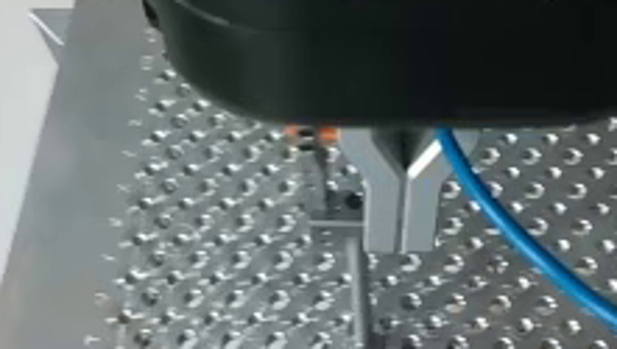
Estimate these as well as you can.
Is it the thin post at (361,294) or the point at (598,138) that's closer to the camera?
the thin post at (361,294)
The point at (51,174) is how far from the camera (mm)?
435 mm
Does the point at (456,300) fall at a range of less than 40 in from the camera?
yes
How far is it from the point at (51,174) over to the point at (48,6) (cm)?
15.5 cm
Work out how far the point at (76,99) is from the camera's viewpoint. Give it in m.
0.460 m
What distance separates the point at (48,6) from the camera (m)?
0.544 m
